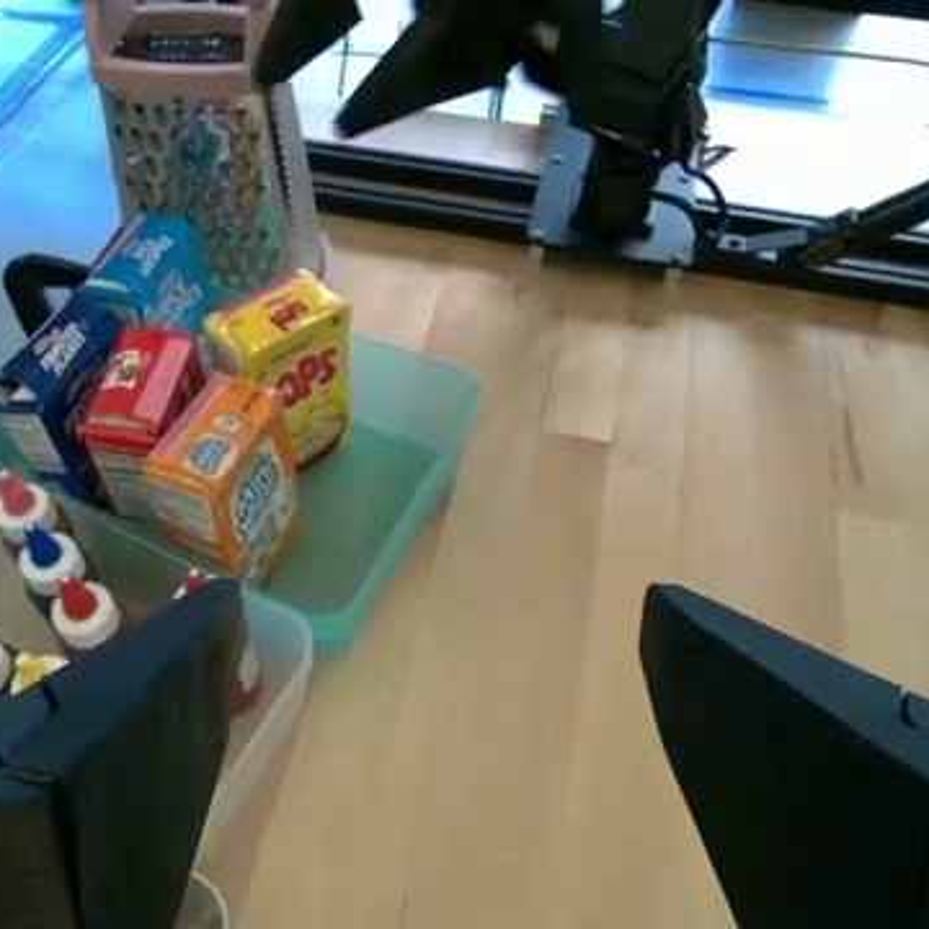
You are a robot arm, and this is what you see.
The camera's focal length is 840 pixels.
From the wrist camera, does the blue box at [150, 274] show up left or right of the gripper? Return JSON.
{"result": "left"}
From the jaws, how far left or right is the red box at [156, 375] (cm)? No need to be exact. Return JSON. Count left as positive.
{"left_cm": 12}
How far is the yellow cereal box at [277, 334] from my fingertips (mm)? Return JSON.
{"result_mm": 352}
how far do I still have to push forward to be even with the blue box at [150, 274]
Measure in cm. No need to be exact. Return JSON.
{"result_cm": 39}
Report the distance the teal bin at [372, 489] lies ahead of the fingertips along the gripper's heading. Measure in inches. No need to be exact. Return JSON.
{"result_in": 16}
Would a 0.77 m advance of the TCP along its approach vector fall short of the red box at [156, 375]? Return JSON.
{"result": false}
